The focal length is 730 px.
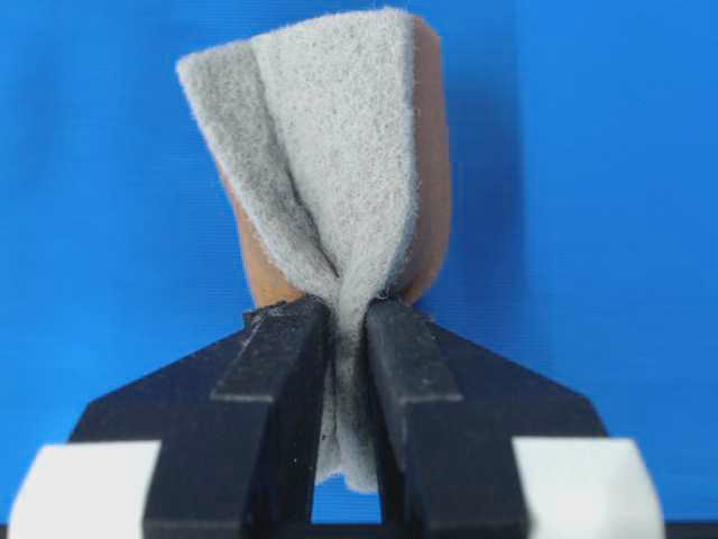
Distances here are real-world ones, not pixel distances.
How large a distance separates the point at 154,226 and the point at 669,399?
13.9cm

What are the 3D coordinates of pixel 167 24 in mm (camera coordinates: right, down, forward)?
(-50, -69, 196)

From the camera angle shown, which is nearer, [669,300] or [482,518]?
[482,518]

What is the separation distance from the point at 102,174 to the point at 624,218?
0.138m

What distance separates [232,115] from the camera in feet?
0.511

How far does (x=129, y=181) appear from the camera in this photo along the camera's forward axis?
19.3 cm

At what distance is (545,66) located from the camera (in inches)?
7.65

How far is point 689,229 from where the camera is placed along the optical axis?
7.42 inches

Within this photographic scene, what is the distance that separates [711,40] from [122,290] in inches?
6.62

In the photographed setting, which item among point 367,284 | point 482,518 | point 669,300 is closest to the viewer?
point 482,518

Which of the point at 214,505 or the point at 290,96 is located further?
the point at 290,96

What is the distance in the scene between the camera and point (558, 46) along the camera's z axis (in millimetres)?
194

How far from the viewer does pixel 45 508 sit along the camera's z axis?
0.065m

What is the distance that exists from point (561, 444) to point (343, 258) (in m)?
0.087

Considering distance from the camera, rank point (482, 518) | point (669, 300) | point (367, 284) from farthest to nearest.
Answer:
point (669, 300)
point (367, 284)
point (482, 518)

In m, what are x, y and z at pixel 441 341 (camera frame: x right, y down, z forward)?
(0.013, 0.009, 0.109)

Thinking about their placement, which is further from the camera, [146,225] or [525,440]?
[146,225]

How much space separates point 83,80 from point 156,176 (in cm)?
3.3

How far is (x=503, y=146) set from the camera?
19.2 cm

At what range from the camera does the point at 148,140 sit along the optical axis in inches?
7.62

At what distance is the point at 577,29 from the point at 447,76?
0.037 m

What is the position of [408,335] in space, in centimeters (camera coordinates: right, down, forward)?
(0.8, 0.8, 11.0)

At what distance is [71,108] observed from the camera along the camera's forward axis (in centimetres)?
19.4
